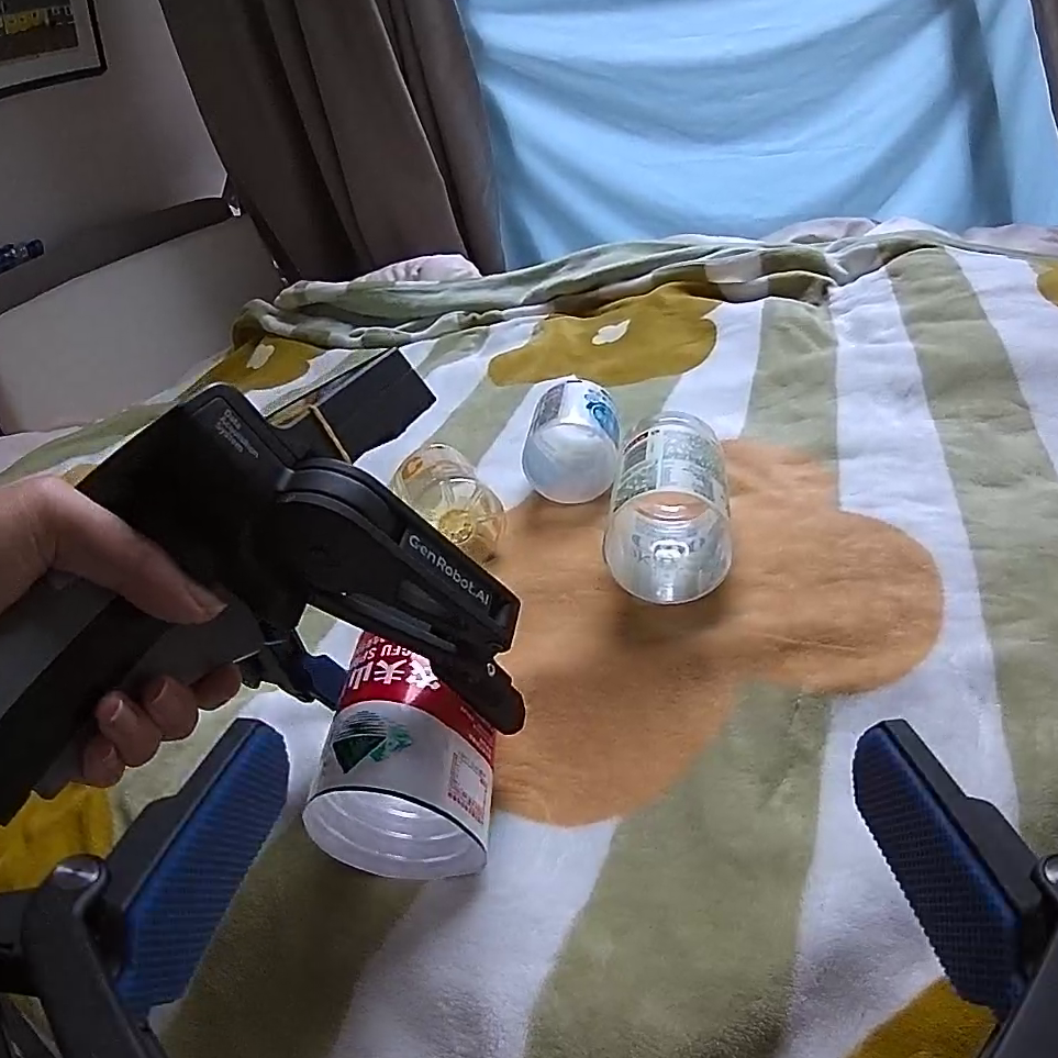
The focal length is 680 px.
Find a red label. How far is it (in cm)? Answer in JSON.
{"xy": [385, 670], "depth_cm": 23.9}
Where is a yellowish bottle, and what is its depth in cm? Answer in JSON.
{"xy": [440, 482], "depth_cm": 38.9}
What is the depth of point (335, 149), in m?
1.056
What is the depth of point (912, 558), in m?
0.297
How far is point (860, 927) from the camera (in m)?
0.159
